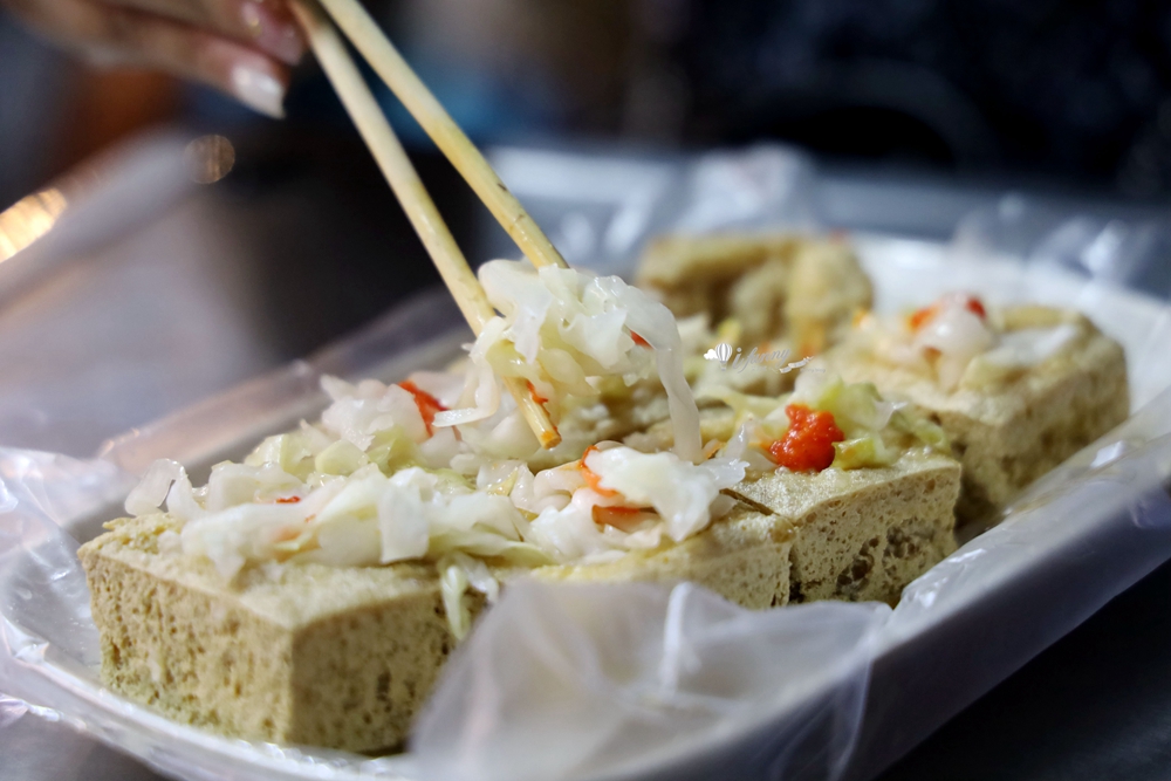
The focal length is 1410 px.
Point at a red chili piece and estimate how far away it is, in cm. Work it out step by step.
Position in the image: (807, 440)
Opposite edges: (785, 466), (829, 412)
Size in the image = sqrt((829 - 785)^2 + (466 - 412)^2) = 70 px
Physical size ≈ 1.2 cm
Distance = focal length * physical size / size in the image = 1410 * 1.2 / 70 = 24.2 cm
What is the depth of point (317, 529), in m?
0.214
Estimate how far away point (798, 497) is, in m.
0.232
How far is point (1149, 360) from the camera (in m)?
0.319
